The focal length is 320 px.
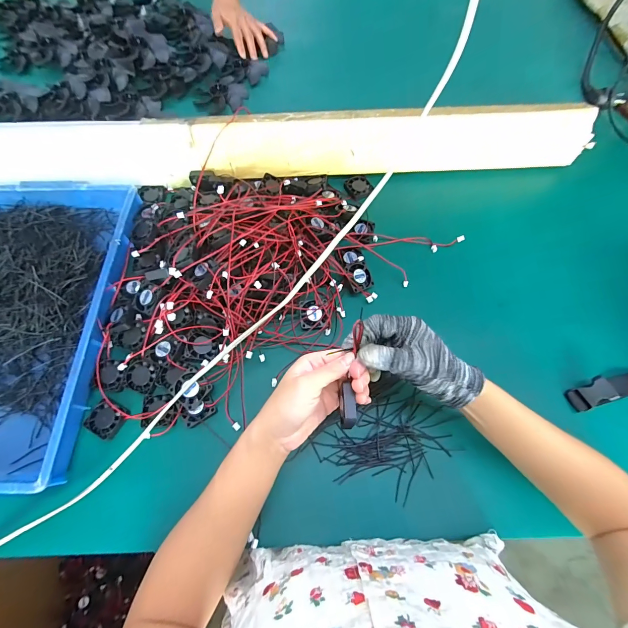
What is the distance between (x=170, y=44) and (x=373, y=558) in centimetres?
98.0

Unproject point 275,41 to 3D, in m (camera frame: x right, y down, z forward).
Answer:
(-0.085, -0.607, 0.708)

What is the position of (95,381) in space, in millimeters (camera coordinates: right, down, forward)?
(-284, 87, 413)

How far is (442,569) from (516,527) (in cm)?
16.7

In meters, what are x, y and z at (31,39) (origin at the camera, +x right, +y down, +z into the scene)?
(-0.612, -0.595, 0.689)

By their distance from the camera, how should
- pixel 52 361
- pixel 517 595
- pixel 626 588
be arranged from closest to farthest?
pixel 517 595 → pixel 626 588 → pixel 52 361

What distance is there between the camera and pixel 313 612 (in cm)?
21.7

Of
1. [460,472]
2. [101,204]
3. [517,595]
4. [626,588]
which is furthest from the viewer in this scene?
[101,204]

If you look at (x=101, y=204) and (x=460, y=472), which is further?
(x=101, y=204)

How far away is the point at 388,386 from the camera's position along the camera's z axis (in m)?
0.41

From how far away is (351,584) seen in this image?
0.23 metres

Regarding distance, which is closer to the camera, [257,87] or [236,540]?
[236,540]

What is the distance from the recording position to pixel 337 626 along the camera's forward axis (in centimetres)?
20.6

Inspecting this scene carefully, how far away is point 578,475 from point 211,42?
0.96m

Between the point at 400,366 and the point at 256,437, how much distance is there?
0.495 ft

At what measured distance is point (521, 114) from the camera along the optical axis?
50.1 cm

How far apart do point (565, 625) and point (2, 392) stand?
0.60m

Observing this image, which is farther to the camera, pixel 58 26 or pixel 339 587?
pixel 58 26

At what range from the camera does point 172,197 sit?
0.53m

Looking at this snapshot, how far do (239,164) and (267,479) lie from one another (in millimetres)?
465

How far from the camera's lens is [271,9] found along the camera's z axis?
840 millimetres

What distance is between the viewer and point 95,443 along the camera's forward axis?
38.8 cm

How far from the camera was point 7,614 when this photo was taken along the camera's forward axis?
0.69 meters
